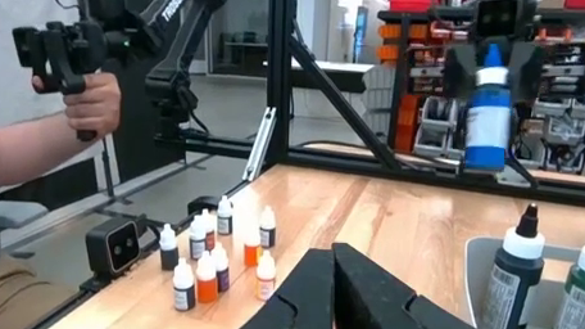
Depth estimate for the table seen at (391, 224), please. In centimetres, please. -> 56.4 centimetres
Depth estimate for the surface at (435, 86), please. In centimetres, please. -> 48.7 centimetres
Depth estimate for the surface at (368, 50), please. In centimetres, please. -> 460.0 centimetres
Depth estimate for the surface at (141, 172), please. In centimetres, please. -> 296.8 centimetres
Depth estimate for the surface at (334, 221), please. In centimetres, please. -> 56.7 centimetres
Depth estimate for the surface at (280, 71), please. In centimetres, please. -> 75.3 centimetres
